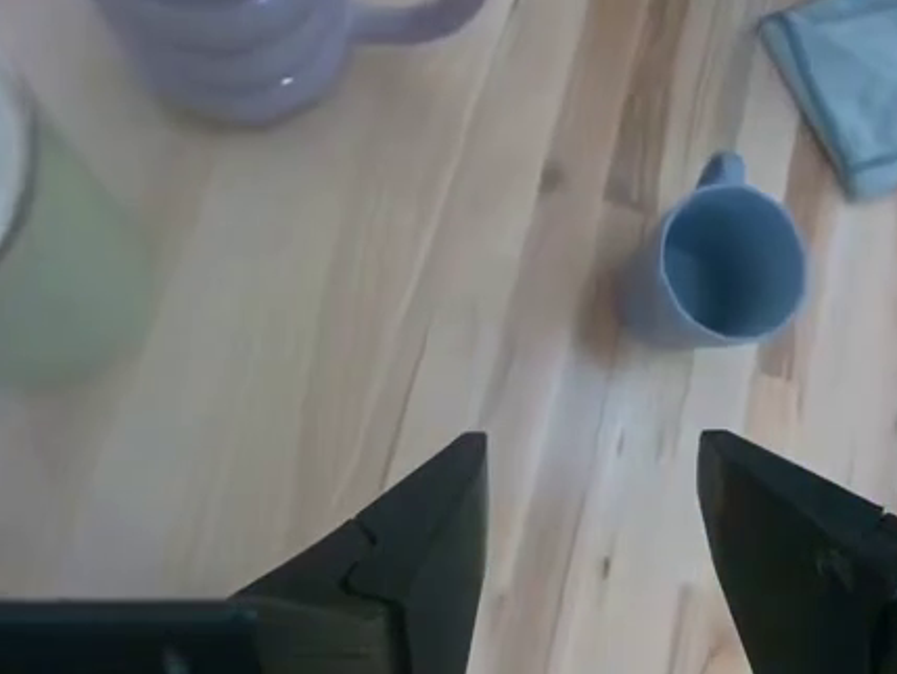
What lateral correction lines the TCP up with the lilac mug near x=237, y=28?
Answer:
left by 10.3cm
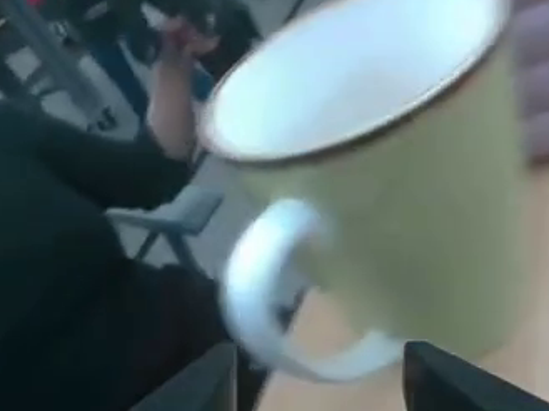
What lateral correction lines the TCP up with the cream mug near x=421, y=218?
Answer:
right by 3.3cm
